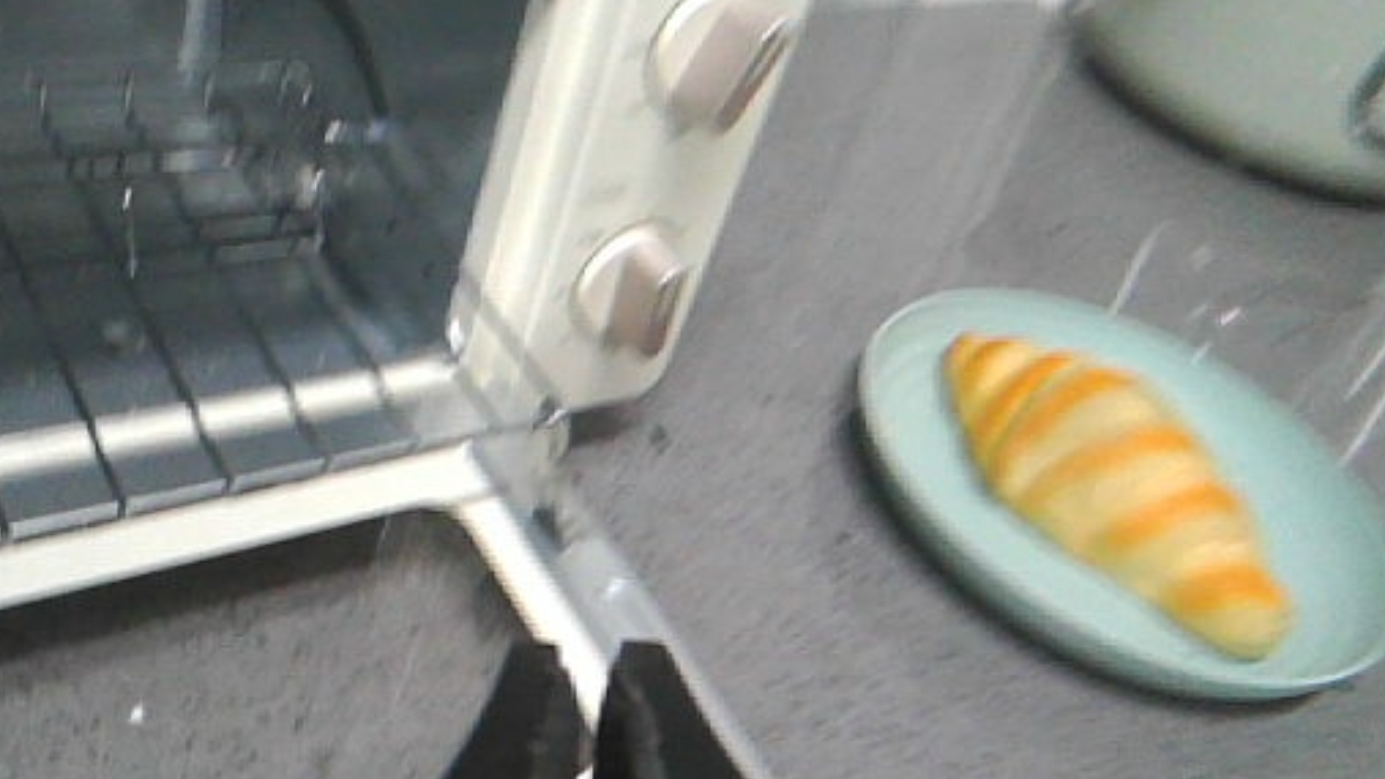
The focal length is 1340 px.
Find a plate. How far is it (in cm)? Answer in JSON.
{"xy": [1337, 550], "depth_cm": 51.4}
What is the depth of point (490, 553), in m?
0.361
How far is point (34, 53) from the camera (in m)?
0.449
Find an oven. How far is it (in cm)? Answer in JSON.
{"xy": [230, 140], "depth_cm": 47.0}
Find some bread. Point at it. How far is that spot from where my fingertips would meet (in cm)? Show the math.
Where the fingertips would meet: at (589, 741), depth ≈ 11.6 cm
Bread: at (1080, 452), depth ≈ 46.6 cm
Ahead = object depth - fingertip depth = 46.6 - 11.6 = 35.0 cm
Right of the fingertips ≈ 16.8 cm
Down from the fingertips ≈ -0.1 cm
Straight-line distance = √(ahead² + right² + down²) = √(35.0² + 16.8² + (-0.1)²) = 38.8 cm
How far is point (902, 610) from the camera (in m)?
0.432
